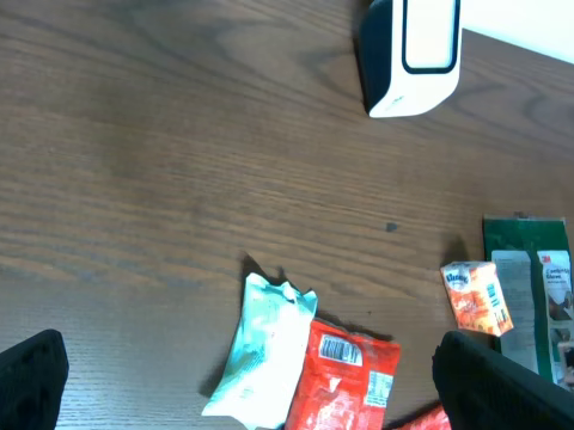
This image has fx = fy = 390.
The end effector points straight at the red snack bag at (352, 360) after shifting 9.9 cm right and 21.1 cm down.
Relative to the jaws, the side-to-side position of the pale green packet at (252, 394) is 0.6 cm right.
The fingertips would draw level with the pale green packet at (252, 394) after a forward move of 16.3 cm.
Going by the hand-eye camera, the hand must shift toward the pale green packet at (252, 394) down.
Ignoring sideways offset, the red snack bag at (352, 360) is ahead of the fingertips along the gripper's axis by 19.7 cm.
